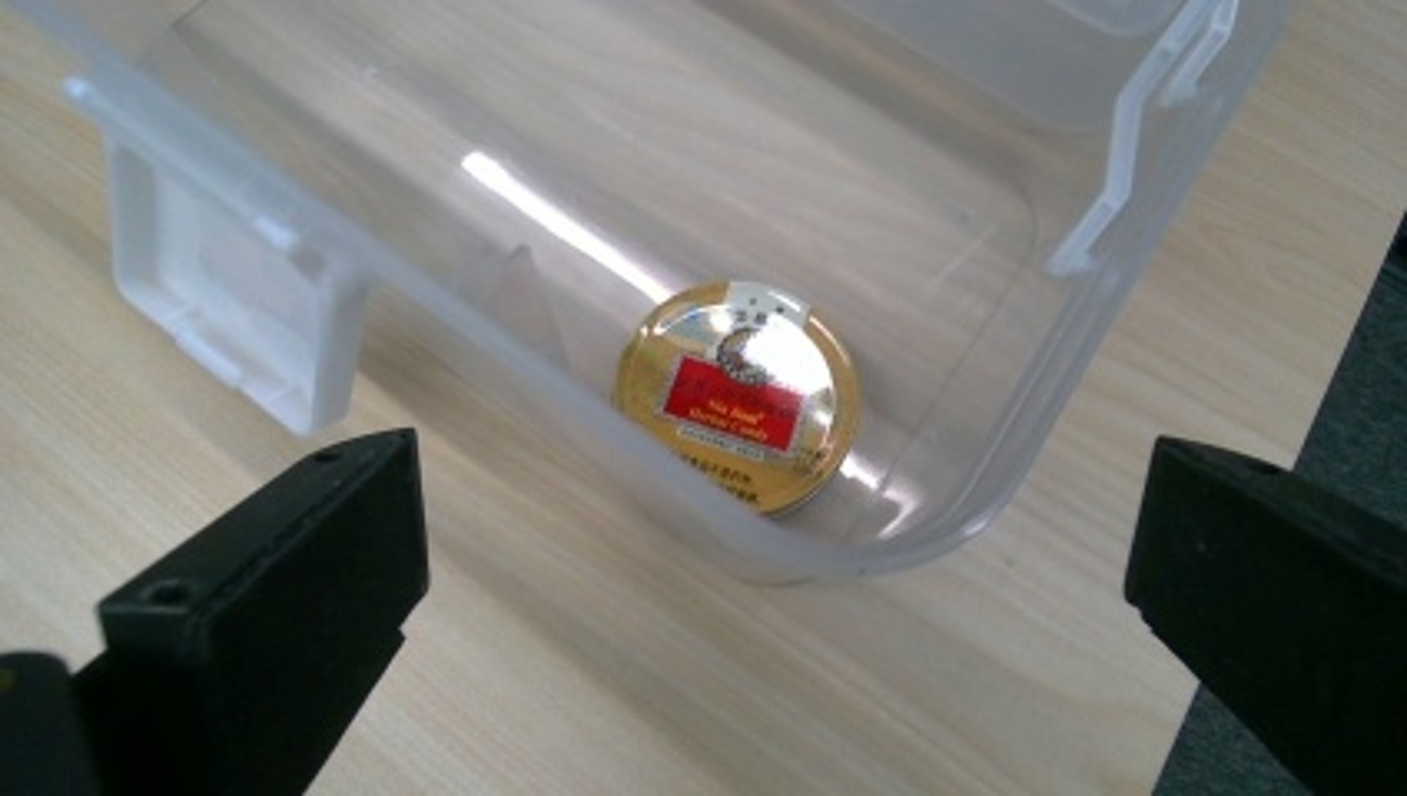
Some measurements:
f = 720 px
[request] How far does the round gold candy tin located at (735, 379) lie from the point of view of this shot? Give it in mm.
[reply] The camera is separated from the round gold candy tin located at (735, 379) by 207 mm.
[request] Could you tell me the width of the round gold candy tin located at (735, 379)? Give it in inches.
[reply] To grasp the round gold candy tin located at (735, 379), the gripper must open about 2.7 in.
